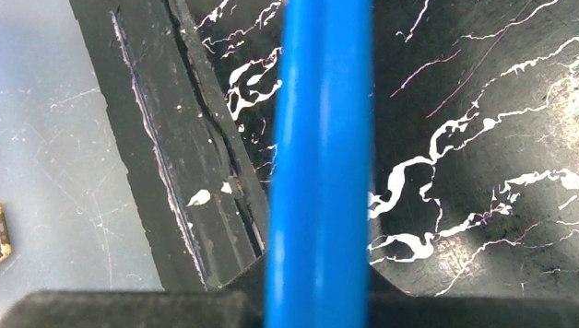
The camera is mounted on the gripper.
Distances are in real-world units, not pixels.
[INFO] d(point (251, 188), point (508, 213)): 0.201 meters
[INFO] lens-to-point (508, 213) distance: 0.234 meters
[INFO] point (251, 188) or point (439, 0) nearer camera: Point (439, 0)
